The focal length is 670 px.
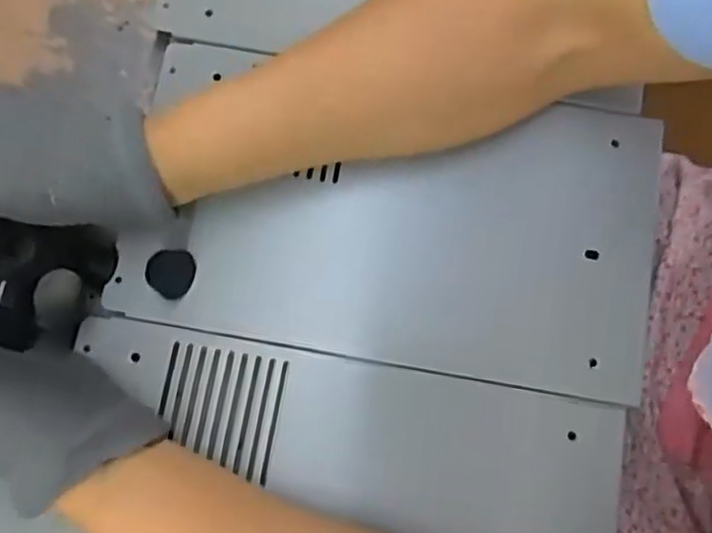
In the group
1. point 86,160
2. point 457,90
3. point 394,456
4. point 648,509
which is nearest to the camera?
point 86,160

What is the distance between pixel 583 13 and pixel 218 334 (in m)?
0.226

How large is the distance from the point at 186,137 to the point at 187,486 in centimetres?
14.9

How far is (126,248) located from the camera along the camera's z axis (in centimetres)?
33.9

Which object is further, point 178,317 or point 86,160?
point 178,317

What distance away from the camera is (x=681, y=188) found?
1.664 feet

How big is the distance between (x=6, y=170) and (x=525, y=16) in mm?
232

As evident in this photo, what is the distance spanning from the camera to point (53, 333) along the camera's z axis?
31.2cm

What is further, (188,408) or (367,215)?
(367,215)

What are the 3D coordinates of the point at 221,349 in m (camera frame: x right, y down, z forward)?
(-0.066, 0.041, 0.329)

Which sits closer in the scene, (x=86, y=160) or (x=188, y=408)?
(x=86, y=160)

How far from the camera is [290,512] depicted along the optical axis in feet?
0.945

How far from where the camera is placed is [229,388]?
323 mm

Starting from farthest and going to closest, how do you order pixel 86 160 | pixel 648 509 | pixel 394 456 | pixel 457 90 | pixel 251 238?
1. pixel 394 456
2. pixel 648 509
3. pixel 251 238
4. pixel 457 90
5. pixel 86 160

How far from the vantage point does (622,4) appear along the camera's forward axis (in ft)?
0.938

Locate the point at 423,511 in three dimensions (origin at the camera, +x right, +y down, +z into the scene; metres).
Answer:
(0.050, 0.181, 0.491)

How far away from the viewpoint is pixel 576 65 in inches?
12.20

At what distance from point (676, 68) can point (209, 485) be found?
0.279m

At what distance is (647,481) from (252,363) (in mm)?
264

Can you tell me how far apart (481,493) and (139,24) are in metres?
0.397

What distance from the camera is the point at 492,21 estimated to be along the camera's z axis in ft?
0.978

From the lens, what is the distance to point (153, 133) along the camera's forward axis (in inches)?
11.51

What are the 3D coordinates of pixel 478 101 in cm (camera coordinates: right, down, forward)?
(5.9, -7.9, 31.7)
